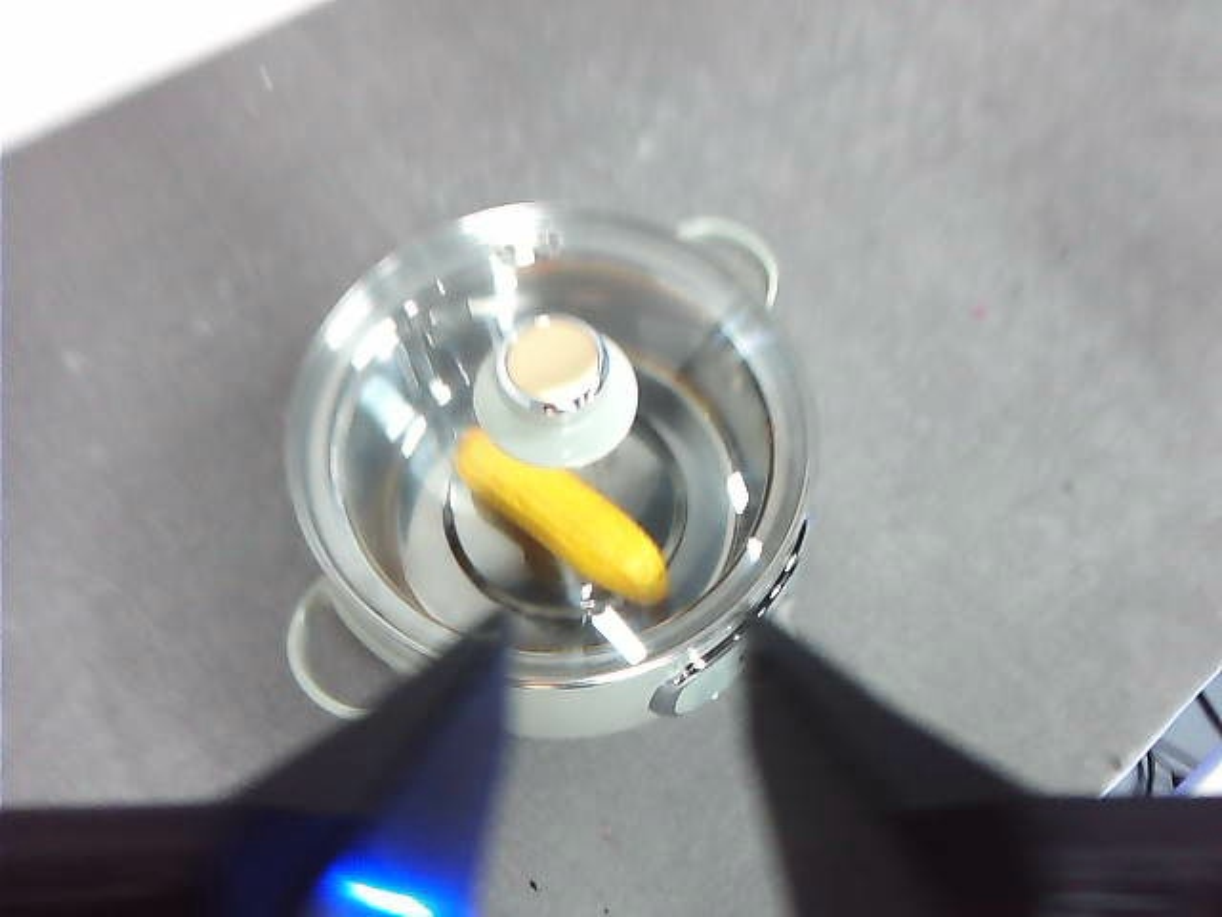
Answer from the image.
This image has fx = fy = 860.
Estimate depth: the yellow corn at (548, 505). 427 millimetres
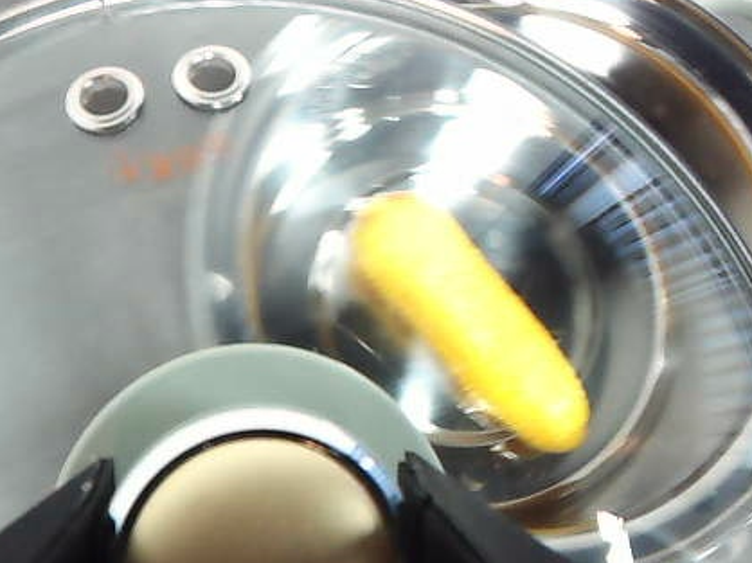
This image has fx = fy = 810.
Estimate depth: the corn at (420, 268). 322 millimetres
